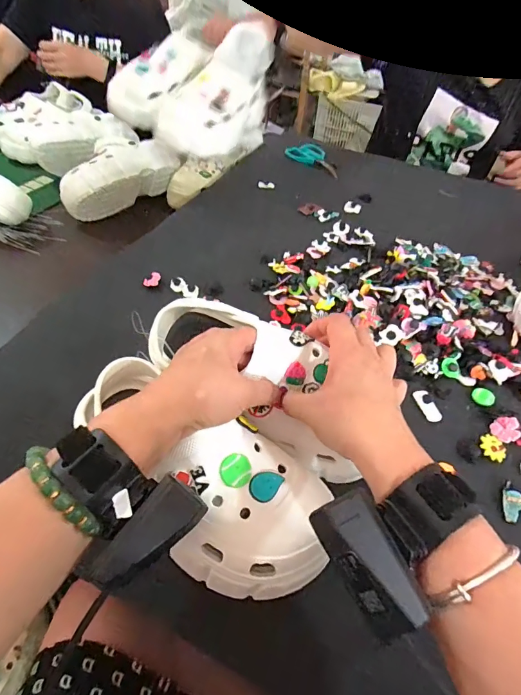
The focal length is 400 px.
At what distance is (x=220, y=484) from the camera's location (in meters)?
0.300

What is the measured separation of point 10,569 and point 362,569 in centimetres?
18.3

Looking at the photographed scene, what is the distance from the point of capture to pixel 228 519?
0.293m

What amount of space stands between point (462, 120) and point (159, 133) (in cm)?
68.9

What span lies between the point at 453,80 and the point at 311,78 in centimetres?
179.4

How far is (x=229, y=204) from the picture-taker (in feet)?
2.444

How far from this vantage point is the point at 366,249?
66.9 centimetres

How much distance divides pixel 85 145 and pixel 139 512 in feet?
3.024

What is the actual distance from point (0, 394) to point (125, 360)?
229 millimetres

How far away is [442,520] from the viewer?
21.7cm

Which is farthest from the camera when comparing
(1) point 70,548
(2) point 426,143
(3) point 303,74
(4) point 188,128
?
(3) point 303,74

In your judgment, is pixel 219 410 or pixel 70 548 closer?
pixel 70 548

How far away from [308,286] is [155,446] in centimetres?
37.6

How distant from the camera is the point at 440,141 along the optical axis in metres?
0.943

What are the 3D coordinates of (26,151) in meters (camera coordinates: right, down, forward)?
(-0.552, -0.462, 0.954)

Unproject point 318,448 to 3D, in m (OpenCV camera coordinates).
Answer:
(0.050, 0.088, 0.350)

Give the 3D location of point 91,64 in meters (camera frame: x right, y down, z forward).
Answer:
(-0.462, -0.773, 1.103)

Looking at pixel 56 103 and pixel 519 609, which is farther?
pixel 56 103

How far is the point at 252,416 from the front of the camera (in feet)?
1.153

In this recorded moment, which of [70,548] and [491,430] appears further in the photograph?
[491,430]

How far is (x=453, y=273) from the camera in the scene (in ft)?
2.040

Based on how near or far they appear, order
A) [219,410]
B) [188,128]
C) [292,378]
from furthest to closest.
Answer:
[188,128] → [292,378] → [219,410]

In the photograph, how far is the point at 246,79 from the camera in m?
0.693
